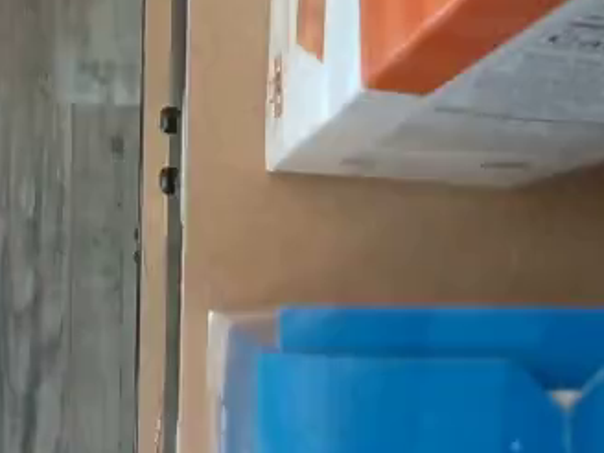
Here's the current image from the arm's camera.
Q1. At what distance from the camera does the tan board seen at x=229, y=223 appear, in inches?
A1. ~12.4 in.

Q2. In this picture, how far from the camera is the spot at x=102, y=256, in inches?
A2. ~40.1 in.

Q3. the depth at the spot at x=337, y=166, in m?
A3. ~0.295 m.

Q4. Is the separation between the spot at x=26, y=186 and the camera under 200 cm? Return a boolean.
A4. True

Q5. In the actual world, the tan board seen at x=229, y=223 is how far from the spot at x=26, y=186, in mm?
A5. ~734 mm.

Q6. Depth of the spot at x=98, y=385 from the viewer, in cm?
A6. ~101.0 cm.

